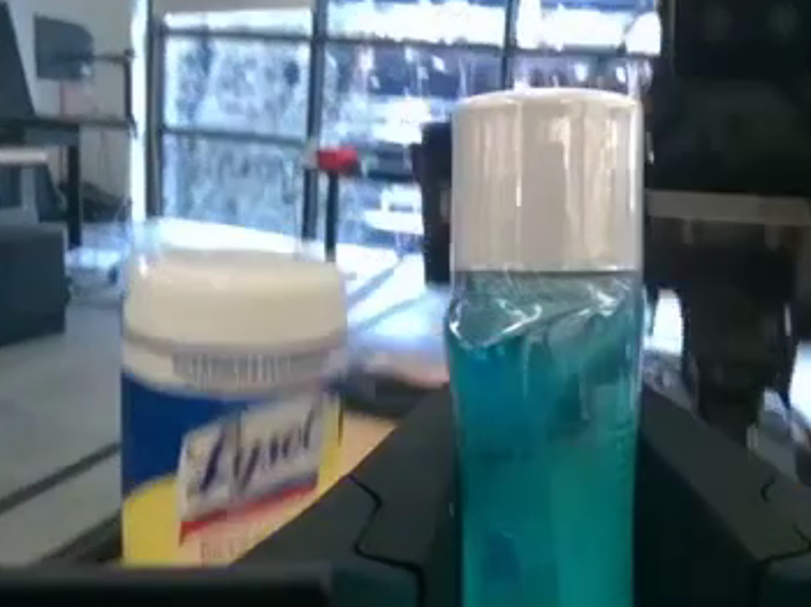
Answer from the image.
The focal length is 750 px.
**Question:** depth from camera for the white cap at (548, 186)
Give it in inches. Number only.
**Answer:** 3.3

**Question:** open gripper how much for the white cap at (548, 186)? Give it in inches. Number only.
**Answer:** 0.9

